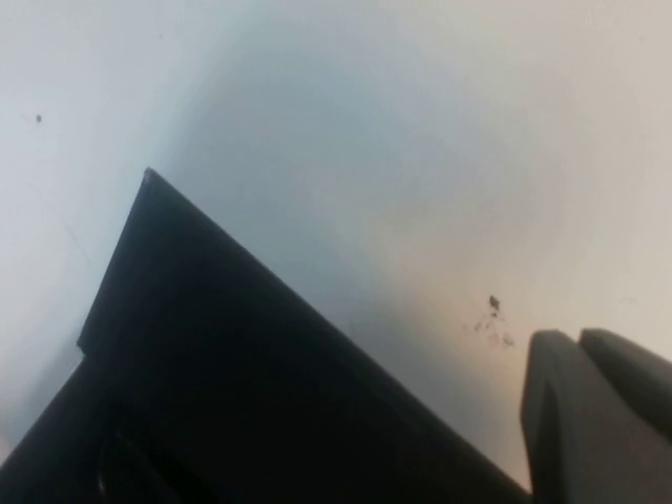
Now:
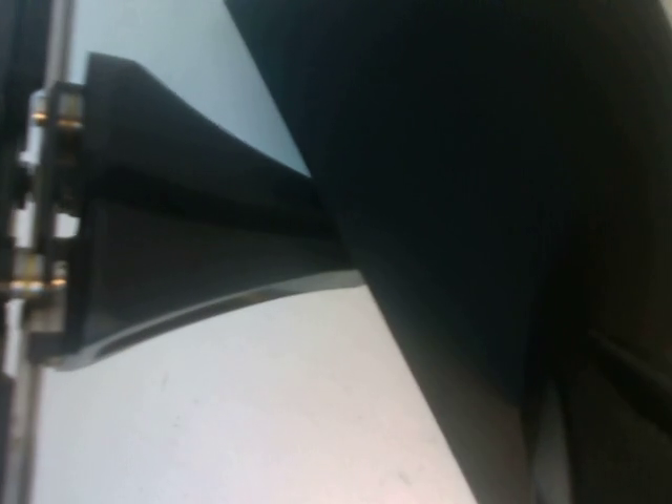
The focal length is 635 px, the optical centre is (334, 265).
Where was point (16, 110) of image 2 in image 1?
moved
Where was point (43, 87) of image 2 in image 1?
moved
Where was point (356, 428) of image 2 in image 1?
out of view
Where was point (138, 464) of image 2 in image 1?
out of view
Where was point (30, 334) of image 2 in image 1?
out of view
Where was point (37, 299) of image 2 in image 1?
out of view
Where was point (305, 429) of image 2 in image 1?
out of view
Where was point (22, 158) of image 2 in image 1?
out of view
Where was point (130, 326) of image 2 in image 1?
out of view
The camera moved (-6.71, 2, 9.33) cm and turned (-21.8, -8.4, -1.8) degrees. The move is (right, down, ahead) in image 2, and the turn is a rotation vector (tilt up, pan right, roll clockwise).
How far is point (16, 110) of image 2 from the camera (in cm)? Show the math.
In image 1: it moved, so can't triangulate
Depth by eye ≈ 12.8 cm
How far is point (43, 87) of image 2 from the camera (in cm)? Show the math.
In image 1: it moved, so can't triangulate
Depth by eye ≈ 13.7 cm
